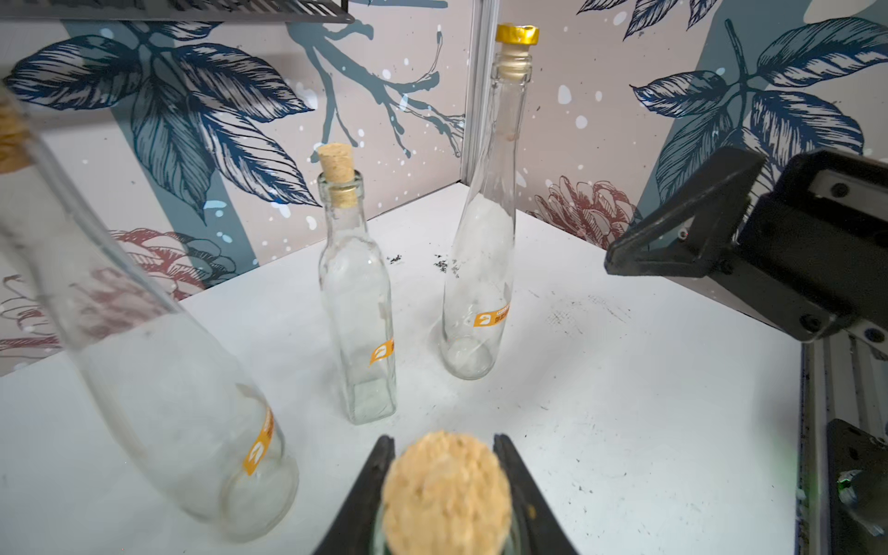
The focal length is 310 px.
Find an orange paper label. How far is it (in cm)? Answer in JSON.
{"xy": [384, 351], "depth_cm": 28.3}
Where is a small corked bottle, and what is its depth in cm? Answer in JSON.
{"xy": [356, 290], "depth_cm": 23.9}
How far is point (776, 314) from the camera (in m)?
0.151
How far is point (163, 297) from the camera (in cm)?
16.2
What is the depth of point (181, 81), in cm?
40.2
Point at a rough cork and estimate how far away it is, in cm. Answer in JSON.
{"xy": [466, 500], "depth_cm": 6.7}
